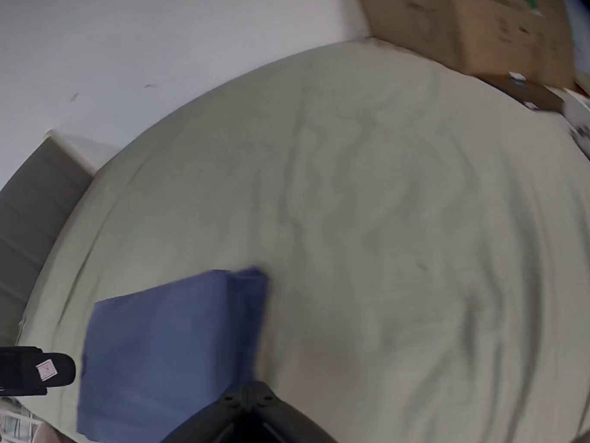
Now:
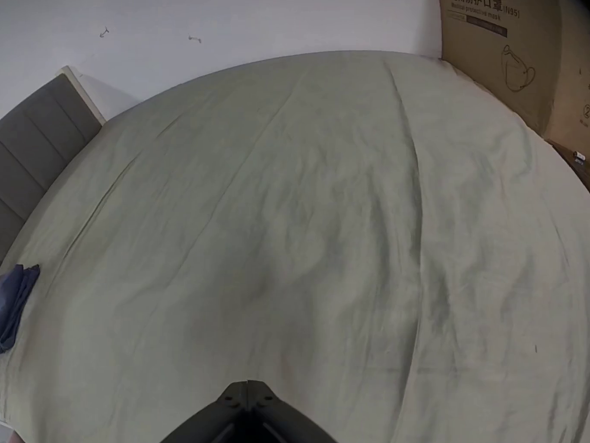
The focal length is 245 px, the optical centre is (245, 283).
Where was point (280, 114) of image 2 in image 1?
[209, 140]
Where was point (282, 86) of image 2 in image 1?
[217, 112]
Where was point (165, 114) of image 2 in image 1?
[136, 159]
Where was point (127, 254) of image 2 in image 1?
[109, 272]
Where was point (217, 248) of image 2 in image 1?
[156, 253]
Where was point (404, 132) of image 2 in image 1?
[297, 122]
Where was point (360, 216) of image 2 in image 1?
[241, 204]
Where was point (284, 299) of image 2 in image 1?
[187, 274]
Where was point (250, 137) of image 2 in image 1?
[185, 166]
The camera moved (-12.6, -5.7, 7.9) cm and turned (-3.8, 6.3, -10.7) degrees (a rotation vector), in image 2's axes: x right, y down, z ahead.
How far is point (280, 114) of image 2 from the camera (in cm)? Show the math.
Same point in image 1: (209, 140)
Lens distortion: too large to triangulate
Depth by eye ~ 35.5 cm
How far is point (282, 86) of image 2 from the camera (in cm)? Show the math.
Same point in image 1: (217, 112)
Lens distortion: too large to triangulate
Depth by eye ~ 43.1 cm
